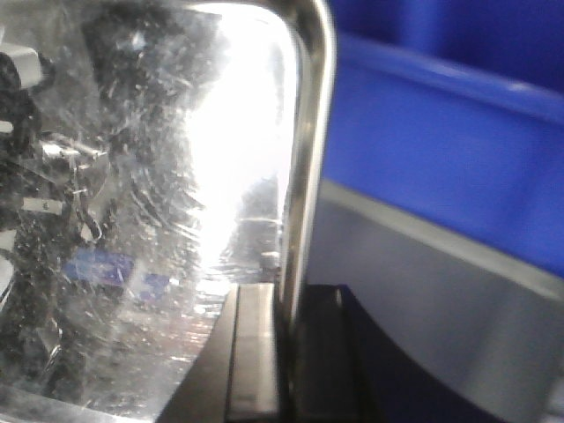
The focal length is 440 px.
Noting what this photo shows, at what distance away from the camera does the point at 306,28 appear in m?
0.128

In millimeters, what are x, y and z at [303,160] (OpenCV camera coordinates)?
(7, -11, 130)

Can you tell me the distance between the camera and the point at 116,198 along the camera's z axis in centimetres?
16.3

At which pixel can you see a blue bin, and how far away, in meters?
[458, 150], 0.356 meters

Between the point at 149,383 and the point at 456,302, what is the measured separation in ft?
1.009

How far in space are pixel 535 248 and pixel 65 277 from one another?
0.361 meters

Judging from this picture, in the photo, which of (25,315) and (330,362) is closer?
(330,362)

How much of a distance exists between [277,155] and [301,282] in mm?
45

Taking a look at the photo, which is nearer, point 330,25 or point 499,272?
point 330,25

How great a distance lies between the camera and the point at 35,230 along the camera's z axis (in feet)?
0.572

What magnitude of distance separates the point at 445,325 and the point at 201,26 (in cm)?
33.3

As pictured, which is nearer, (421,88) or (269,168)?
(269,168)

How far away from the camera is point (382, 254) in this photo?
0.424 metres

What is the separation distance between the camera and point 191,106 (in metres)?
0.152

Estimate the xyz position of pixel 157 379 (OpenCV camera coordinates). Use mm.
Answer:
(-44, 65, 158)

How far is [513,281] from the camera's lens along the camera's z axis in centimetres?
38.7

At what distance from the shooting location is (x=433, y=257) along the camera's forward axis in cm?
41.3

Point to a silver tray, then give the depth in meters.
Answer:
(159,195), 0.157 meters

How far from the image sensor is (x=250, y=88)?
0.459ft
